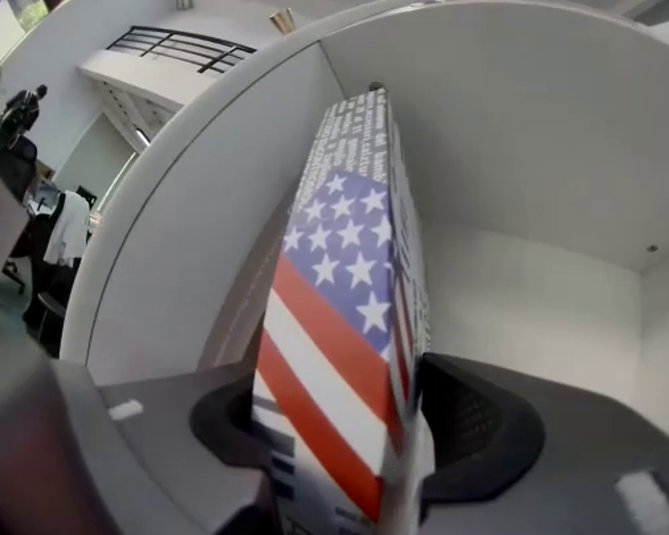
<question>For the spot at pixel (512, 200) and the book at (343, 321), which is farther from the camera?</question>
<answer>the spot at pixel (512, 200)</answer>
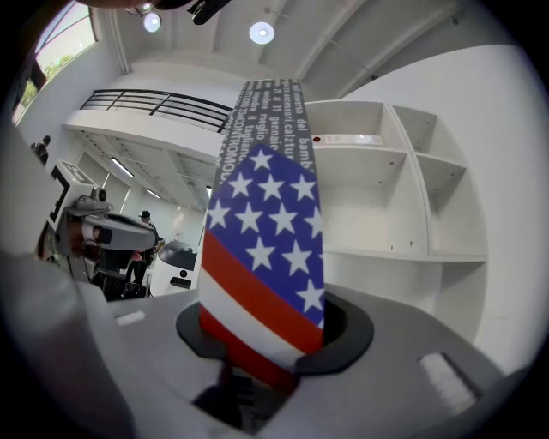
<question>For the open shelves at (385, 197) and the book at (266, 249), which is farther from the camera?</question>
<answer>the open shelves</answer>
